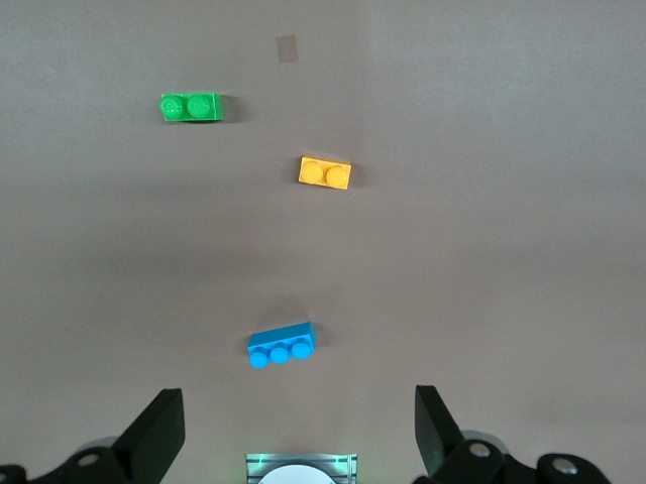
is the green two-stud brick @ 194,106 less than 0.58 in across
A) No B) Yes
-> A
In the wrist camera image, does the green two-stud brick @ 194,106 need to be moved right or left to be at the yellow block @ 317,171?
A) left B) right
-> B
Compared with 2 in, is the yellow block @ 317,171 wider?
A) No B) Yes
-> A
